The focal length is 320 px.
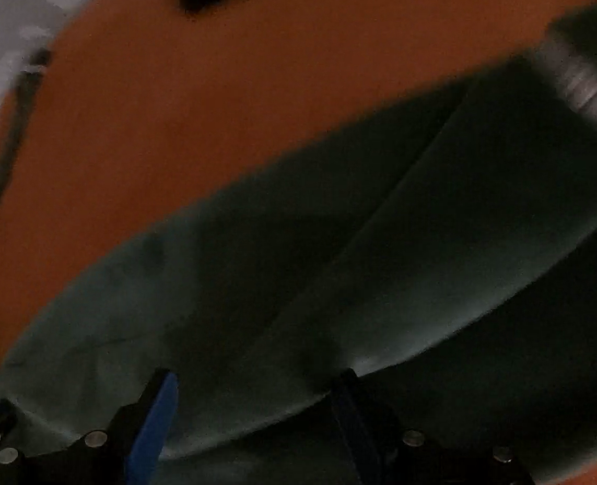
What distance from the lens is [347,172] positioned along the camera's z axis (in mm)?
157

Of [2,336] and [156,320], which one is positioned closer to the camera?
[156,320]

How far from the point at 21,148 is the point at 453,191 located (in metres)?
0.642

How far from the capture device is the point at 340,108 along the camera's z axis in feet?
0.536

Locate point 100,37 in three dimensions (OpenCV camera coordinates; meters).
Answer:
(-0.281, -0.333, 0.352)

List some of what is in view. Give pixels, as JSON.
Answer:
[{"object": "ribbed band", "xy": [596, 95]}]

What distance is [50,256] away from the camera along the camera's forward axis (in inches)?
10.79

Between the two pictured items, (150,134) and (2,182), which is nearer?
(150,134)

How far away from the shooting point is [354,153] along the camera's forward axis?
0.514 ft

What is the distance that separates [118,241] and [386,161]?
0.641ft

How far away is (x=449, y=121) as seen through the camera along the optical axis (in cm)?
14.1

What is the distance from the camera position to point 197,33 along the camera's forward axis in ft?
0.784

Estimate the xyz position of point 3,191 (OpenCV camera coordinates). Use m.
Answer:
(-0.542, -0.126, 0.411)

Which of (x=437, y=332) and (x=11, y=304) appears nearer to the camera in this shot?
(x=437, y=332)

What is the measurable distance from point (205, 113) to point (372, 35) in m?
0.124

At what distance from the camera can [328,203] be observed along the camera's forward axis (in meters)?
0.158

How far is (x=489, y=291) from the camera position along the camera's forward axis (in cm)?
11.7

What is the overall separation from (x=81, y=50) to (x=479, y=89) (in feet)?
1.816
